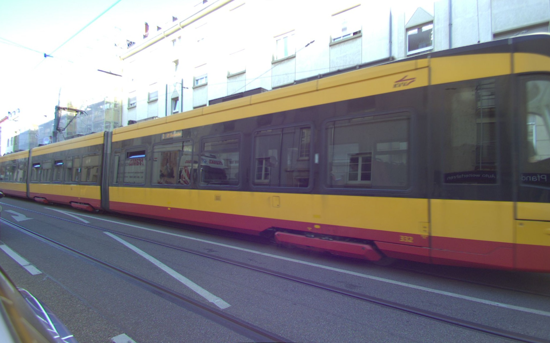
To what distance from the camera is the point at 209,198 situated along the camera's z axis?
6862 millimetres

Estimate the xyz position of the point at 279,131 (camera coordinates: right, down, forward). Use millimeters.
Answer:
(166, -771, 5721)

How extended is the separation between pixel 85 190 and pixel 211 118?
26.4 feet

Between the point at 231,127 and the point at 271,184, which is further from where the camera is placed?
the point at 231,127

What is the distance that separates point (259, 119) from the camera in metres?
6.08

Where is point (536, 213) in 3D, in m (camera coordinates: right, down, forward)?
(3.12, 0.49, 3.35)

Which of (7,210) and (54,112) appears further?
(54,112)

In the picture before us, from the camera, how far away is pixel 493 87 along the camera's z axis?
11.8ft

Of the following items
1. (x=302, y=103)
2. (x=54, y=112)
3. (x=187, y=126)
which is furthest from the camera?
(x=54, y=112)

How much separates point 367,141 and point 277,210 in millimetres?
2122

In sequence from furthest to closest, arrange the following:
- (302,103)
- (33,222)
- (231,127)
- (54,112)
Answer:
(54,112)
(33,222)
(231,127)
(302,103)

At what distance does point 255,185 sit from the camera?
6005 mm

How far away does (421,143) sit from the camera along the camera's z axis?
410 cm

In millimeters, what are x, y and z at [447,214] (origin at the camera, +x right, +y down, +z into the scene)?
(2367, 574, 3836)

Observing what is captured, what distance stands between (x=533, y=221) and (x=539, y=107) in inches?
116

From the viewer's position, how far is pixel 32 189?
55.0 ft

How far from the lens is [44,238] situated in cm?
702

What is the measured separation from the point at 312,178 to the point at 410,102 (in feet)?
6.59

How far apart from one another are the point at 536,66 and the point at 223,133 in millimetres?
5385

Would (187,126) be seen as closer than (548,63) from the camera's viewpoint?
No

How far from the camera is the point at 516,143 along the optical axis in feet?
11.4

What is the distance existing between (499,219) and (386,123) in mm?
3337

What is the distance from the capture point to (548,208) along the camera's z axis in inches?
130
